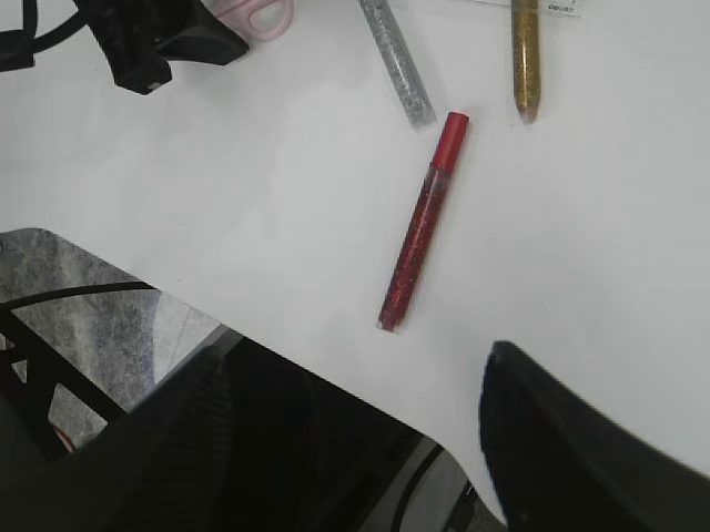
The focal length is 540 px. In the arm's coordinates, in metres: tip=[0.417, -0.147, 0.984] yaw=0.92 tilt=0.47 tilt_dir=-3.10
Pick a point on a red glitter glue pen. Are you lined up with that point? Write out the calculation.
Red glitter glue pen: pixel (435, 188)
Where the gripper would land: (452, 264)
Error right in the picture ~ -0.009 m
Error up in the picture ~ 0.043 m
Picture right, in the arm's axes = (cos(yaw), sin(yaw)) = (cos(0.92), sin(0.92)) = (0.606, 0.796)
Picture up, in the arm's axes = (-sin(yaw), cos(yaw)) = (-0.796, 0.606)
Move = error right * picture right + error up * picture up = -0.009 * (0.606, 0.796) + 0.043 * (-0.796, 0.606) = (-0.040, 0.019) m
New position = tip + move = (0.417, -0.147) + (-0.040, 0.019) = (0.377, -0.128) m
Length of the move = sqrt((-0.040)**2 + 0.019**2) = 0.044 m
Lined up (within 0.02 m)? 0.044 >= 0.02, so no
